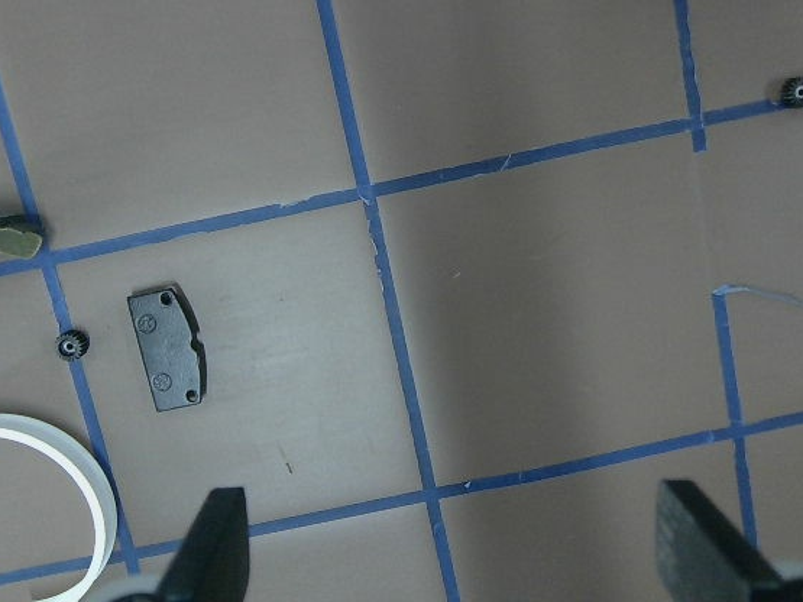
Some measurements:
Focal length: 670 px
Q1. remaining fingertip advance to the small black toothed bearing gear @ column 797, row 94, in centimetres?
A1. About 33.0 centimetres.

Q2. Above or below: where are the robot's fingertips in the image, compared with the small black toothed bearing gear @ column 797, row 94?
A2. Below.

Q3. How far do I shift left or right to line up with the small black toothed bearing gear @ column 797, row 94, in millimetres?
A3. 269 millimetres to the right.

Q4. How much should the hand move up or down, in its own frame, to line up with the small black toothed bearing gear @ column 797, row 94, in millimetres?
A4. 136 millimetres up.

